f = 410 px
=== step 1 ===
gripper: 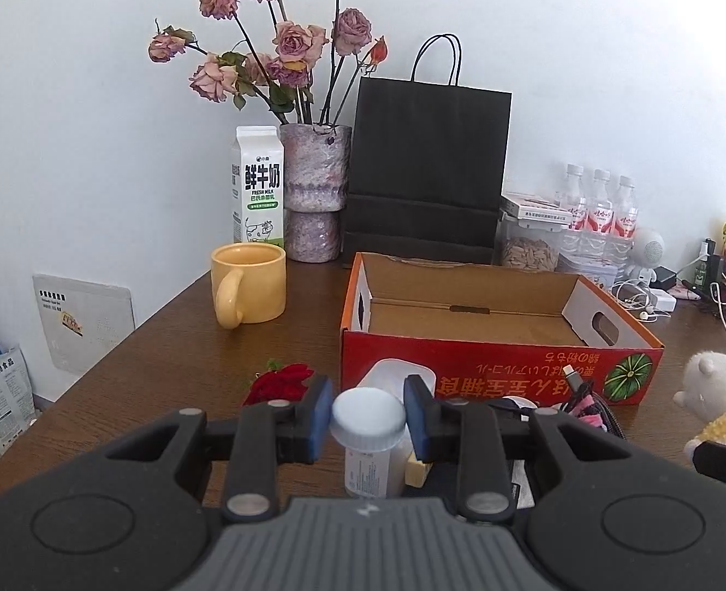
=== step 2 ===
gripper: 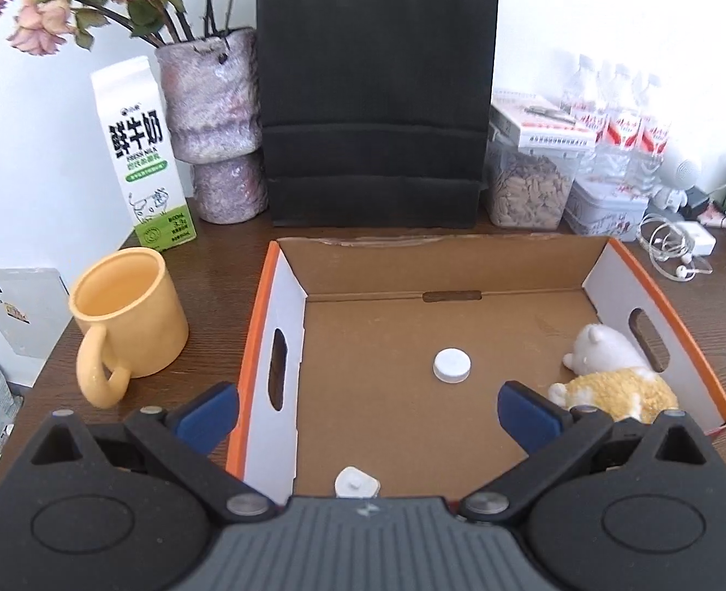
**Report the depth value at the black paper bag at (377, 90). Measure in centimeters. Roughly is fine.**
39 centimetres

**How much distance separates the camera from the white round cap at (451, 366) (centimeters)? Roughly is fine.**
32 centimetres

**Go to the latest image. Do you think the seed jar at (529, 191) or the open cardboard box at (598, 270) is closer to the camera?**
The open cardboard box

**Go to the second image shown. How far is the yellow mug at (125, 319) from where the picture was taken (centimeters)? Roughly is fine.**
28 centimetres

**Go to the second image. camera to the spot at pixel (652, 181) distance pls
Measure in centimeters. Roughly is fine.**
50 centimetres

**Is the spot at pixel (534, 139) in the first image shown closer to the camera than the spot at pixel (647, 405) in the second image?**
No

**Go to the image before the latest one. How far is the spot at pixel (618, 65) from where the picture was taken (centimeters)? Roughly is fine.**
60 centimetres

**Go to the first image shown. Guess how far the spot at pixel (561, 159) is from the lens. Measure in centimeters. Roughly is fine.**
69 centimetres

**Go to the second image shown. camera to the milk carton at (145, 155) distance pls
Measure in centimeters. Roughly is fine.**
39 centimetres

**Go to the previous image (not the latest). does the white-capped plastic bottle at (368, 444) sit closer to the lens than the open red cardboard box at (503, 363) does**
Yes

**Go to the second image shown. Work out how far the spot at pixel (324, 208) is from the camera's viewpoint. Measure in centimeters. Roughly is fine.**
48 centimetres

